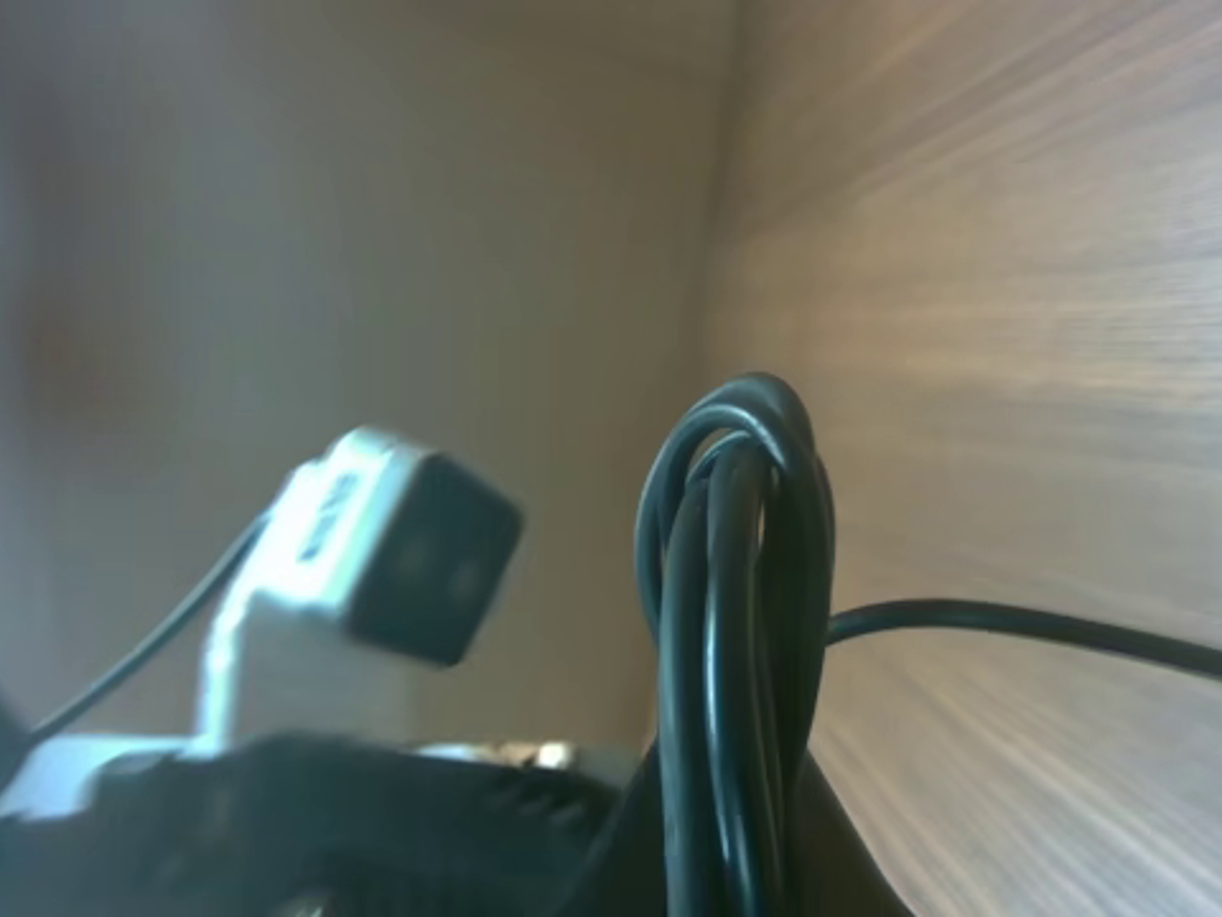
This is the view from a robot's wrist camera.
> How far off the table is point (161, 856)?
26.1 cm
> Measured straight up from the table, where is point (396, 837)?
22.9 cm
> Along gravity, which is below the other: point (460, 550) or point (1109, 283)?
point (1109, 283)
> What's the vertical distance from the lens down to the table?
22.9 cm
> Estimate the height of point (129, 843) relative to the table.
26.6 cm
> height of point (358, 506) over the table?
24.3 cm
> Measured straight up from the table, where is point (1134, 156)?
0.0 cm
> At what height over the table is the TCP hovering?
19.4 cm
